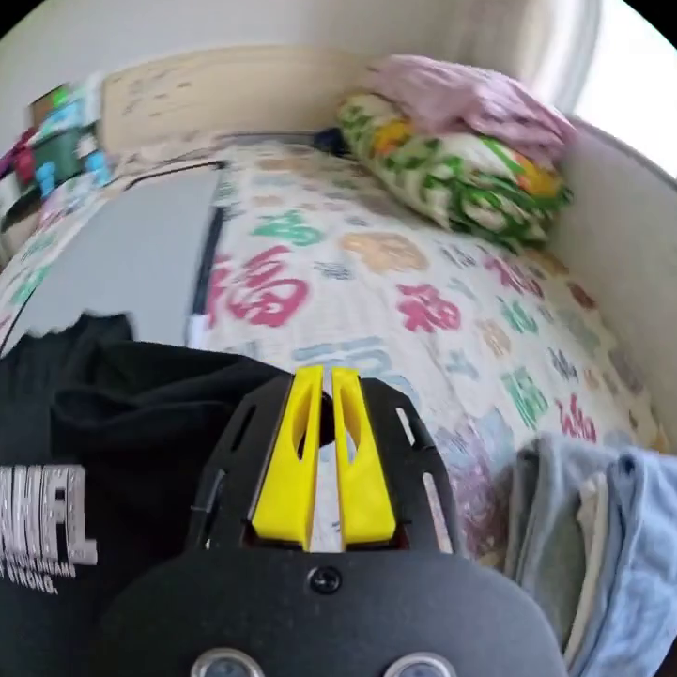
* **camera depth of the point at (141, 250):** 62 cm
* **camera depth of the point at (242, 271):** 60 cm
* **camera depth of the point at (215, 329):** 47 cm
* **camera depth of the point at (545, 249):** 122 cm
